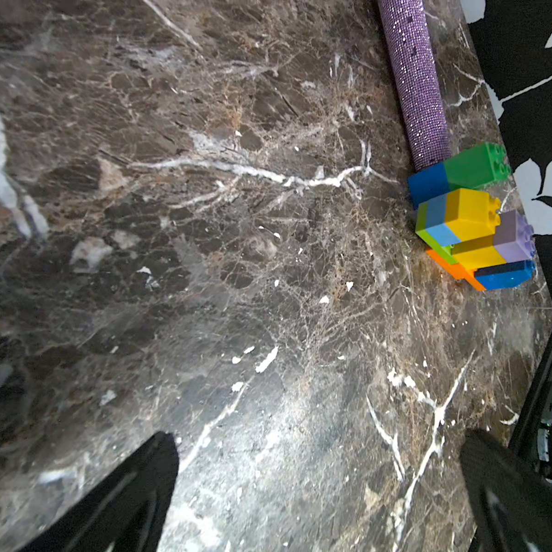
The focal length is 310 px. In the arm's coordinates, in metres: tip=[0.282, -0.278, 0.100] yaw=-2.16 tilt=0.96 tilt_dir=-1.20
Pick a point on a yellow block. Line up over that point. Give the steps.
Yellow block: pixel (471, 208)
Where the gripper would land: (210, 409)
Gap right in the image ≈ 0.190 m
Gap up in the image ≈ 0.138 m
Image right, in the arm's axes = (cos(yaw), sin(yaw)) = (cos(-2.16), sin(-2.16)) = (-0.556, -0.831)
Image up, in the arm's axes = (-sin(yaw), cos(yaw)) = (0.831, -0.556)
Move = gap right * image right + gap up * image up = 0.190 * (-0.556, -0.831) + 0.138 * (0.831, -0.556) = (0.009, -0.235) m
Goal = tip + move = (0.282, -0.278) + (0.009, -0.235) = (0.291, -0.513) m
Length of the move = sqrt(0.009^2 + (-0.235)^2) = 0.235 m
Already lined up (within 0.02 m)? 0.235 >= 0.02, so no
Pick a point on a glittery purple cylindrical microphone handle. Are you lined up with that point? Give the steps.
Glittery purple cylindrical microphone handle: pixel (425, 144)
Where the gripper would land: (210, 409)
Gap right in the image ≈ 0.188 m
Gap up in the image ≈ 0.214 m
Image right, in the arm's axes = (cos(yaw), sin(yaw)) = (cos(-2.16), sin(-2.16)) = (-0.556, -0.831)
Image up, in the arm's axes = (-sin(yaw), cos(yaw)) = (0.831, -0.556)
Move = gap right * image right + gap up * image up = 0.188 * (-0.556, -0.831) + 0.214 * (0.831, -0.556) = (0.073, -0.275) m
Goal = tip + move = (0.282, -0.278) + (0.073, -0.275) = (0.355, -0.553) m
Length of the move = sqrt(0.073^2 + (-0.275)^2) = 0.285 m
Lined up (within 0.02 m)? 0.285 >= 0.02, so no
